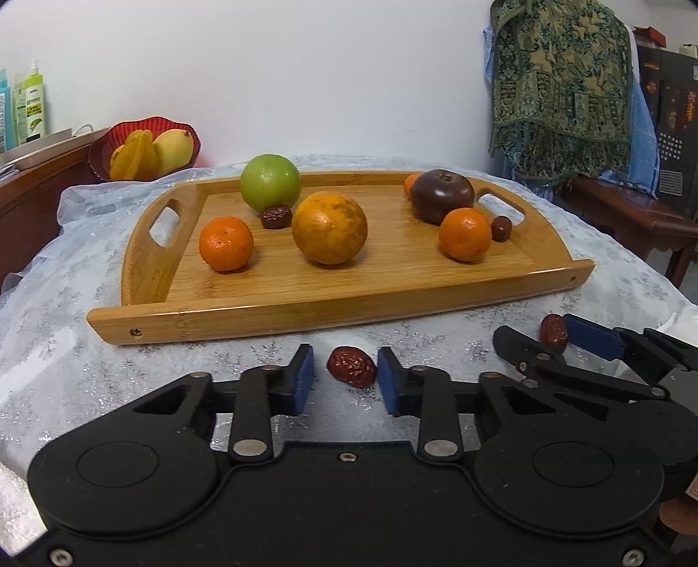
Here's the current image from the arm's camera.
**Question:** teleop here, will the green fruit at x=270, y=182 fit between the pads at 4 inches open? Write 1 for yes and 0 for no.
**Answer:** 1

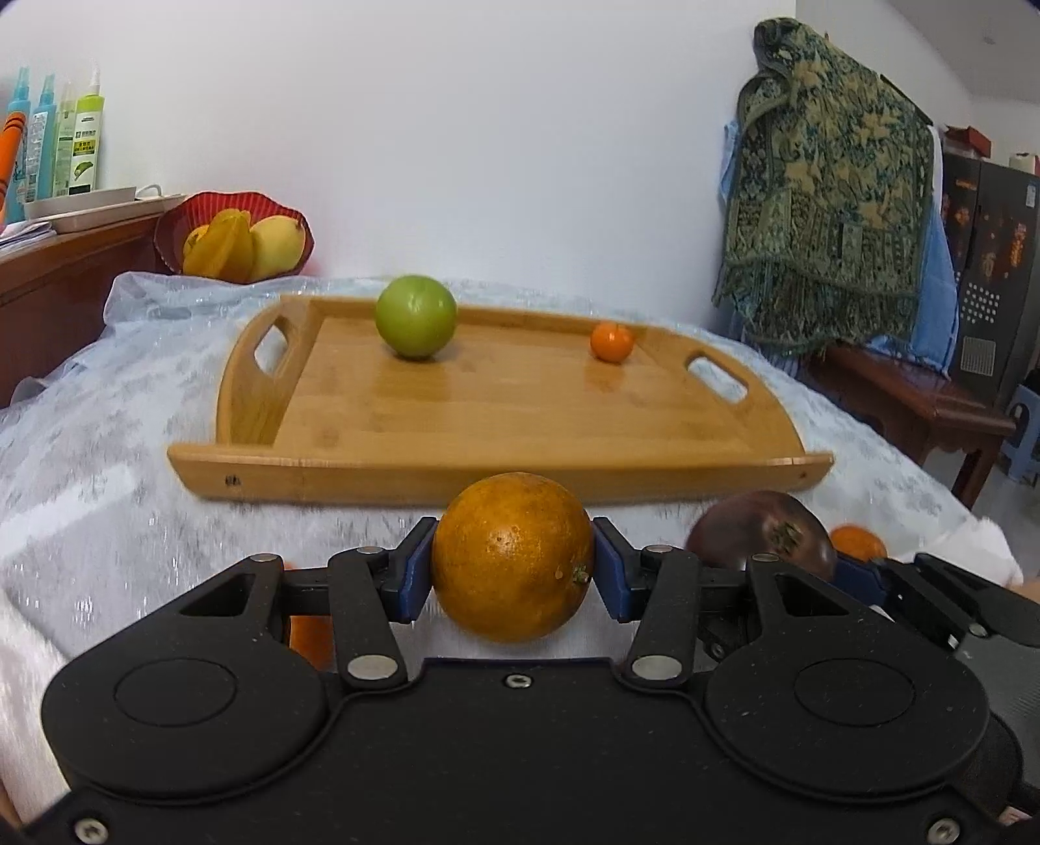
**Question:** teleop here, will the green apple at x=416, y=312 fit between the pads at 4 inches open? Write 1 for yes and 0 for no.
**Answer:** 1

